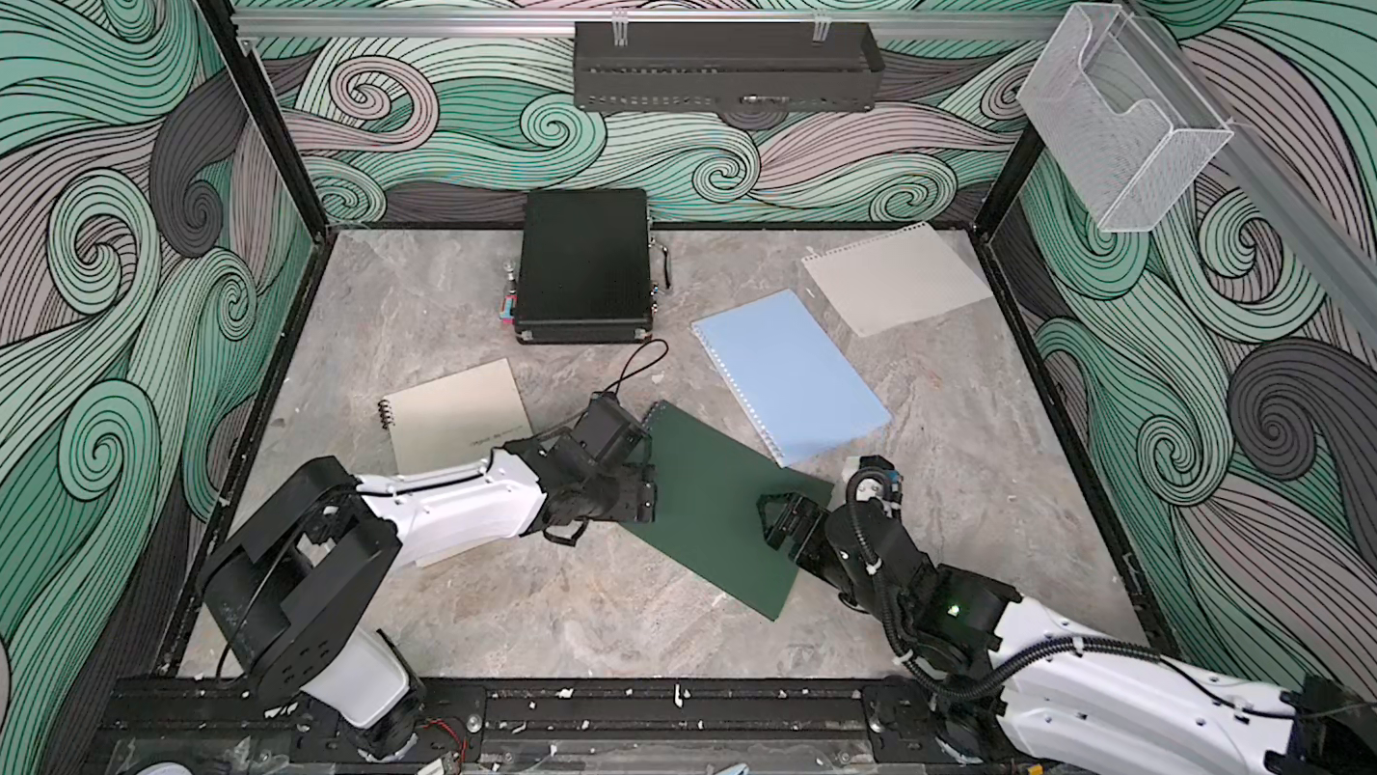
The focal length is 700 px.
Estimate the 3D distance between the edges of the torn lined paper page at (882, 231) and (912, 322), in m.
0.188
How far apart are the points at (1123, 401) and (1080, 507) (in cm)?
16.2
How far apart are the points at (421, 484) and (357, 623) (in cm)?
9.8
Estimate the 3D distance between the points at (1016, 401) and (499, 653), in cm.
78.1
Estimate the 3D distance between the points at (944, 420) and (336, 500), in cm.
82.8
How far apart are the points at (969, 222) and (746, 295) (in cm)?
46.6
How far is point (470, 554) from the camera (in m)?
0.870
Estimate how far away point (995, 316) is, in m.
1.114
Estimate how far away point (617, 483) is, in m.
0.810
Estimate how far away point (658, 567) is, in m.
0.862
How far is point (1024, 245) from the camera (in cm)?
117.4
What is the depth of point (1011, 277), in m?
1.213
